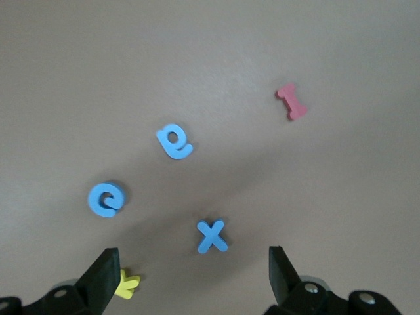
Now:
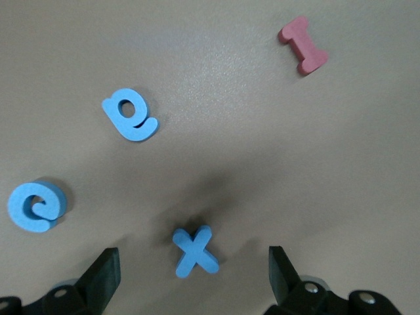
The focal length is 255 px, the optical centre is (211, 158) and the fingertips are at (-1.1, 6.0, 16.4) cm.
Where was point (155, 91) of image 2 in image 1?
[191, 126]
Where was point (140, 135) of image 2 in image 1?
[180, 155]
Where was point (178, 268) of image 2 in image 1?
[200, 247]
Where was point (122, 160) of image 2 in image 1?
[166, 171]
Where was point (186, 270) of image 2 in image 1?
[204, 248]
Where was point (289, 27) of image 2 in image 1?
[282, 89]
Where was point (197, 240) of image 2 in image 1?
[214, 228]
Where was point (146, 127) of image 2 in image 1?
[185, 150]
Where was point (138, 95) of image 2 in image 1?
[181, 129]
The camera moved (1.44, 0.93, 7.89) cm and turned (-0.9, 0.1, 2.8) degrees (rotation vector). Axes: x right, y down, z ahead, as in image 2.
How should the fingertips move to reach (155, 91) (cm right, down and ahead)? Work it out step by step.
In image 1: (191, 126)
Lens distortion: small
Without the rotation = (191, 126) rotated by (0.9, -0.1, -2.8) degrees = (189, 123)
Shift in x = 189 − 155 = 34 px
Pixels from centre = 189 − 211 = -22 px
Depth = (focal length × move right − pixels from centre × move ahead) / shift = (255 × 1.44 − (-22) × 7.89) / 34 = (367.2 − (-173.58)) / 34 = 540.78 / 34 = 15.9 cm
Right of the camera = (x − centre x) × depth / focal length = (155 − 211) × 15.9 / 255 = -3.5 cm
Down from the camera = (y − centre y) × depth / focal length = (91 − 158) × 15.9 / 255 = -4.2 cm
Offset = (right, down, depth) − fingertips = (-3.5, -4.2, 15.9) − (-1.1, 6.0, 16.4) = (-2.4, -10.2, -0.5) cm
Between the fingers? no
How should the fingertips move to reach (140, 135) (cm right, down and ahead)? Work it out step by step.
In image 1: (180, 155)
Lens distortion: small
Without the rotation = (180, 155) rotated by (0.9, -0.1, -2.8) degrees = (179, 153)
Shift in x = 179 − 140 = 39 px
Pixels from centre = 179 − 211 = -32 px
Depth = (focal length × move right − pixels from centre × move ahead) / shift = (255 × 1.44 − (-32) × 7.89) / 39 = (367.2 − (-252.48)) / 39 = 619.68 / 39 = 15.9 cm
Right of the camera = (x − centre x) × depth / focal length = (140 − 211) × 15.9 / 255 = -4.4 cm
Down from the camera = (y − centre y) × depth / focal length = (135 − 158) × 15.9 / 255 = -1.4 cm
Offset = (right, down, depth) − fingertips = (-4.4, -1.4, 15.9) − (-1.1, 6.0, 16.4) = (-3.3, -7.4, -0.5) cm
Between the fingers? no
